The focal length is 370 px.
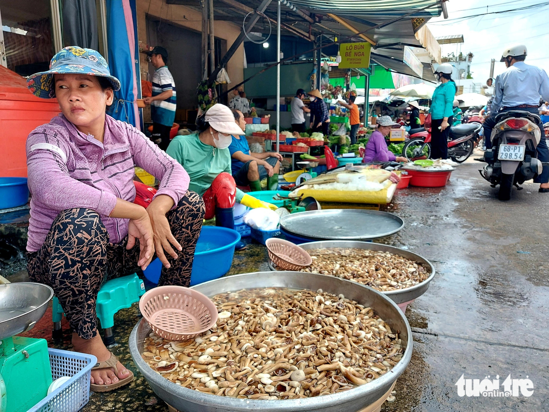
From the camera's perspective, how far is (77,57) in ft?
4.99

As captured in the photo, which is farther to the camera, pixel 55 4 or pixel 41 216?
pixel 55 4

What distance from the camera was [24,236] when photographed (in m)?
2.57

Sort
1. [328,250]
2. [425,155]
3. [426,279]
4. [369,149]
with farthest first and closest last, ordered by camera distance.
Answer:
[425,155]
[369,149]
[328,250]
[426,279]

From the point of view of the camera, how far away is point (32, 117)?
3031 millimetres

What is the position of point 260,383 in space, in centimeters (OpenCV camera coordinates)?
(-5, 58, 120)

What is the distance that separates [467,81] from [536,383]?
48509 mm

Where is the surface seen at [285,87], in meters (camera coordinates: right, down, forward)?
(0.30, -3.08, 9.56)

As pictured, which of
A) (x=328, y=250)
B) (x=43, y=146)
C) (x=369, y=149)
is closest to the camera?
(x=43, y=146)

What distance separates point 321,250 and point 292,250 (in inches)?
11.9

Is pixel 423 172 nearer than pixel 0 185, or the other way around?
pixel 0 185

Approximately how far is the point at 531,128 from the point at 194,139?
431cm

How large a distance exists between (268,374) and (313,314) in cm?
43

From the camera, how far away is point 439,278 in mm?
2625

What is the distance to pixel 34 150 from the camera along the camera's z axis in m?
1.43

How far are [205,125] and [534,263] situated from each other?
288 centimetres

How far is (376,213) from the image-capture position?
11.0ft

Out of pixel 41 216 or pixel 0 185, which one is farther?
pixel 0 185

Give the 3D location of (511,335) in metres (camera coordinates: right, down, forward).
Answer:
(1.23, 0.67, 1.91)

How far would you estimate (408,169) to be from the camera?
6023 millimetres

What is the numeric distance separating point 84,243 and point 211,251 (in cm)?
83

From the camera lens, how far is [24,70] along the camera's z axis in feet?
12.7

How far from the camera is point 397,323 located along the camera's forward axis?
146 centimetres
